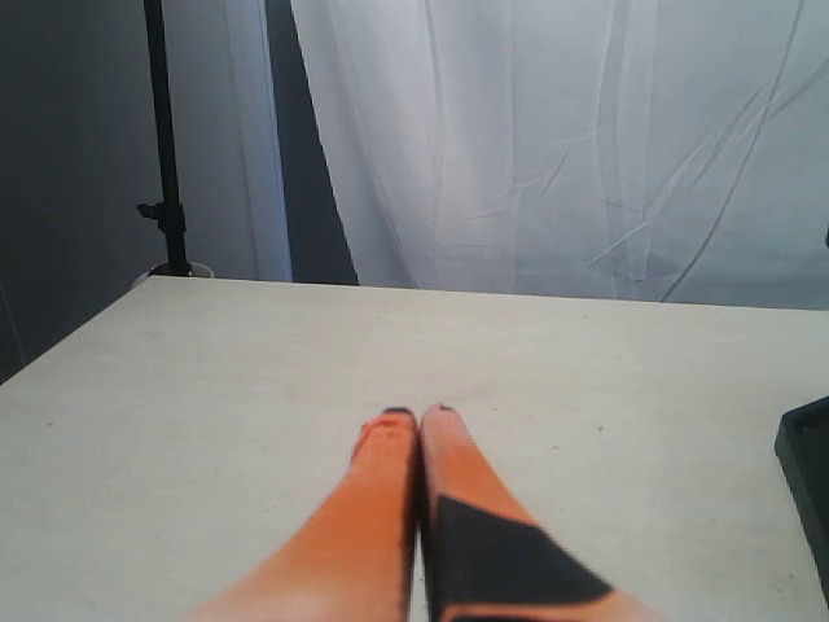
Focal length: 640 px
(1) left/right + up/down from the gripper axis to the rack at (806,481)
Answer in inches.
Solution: Move the gripper 10in to the right and 7in down.
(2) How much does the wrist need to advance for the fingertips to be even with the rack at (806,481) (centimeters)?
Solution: It's 24cm.
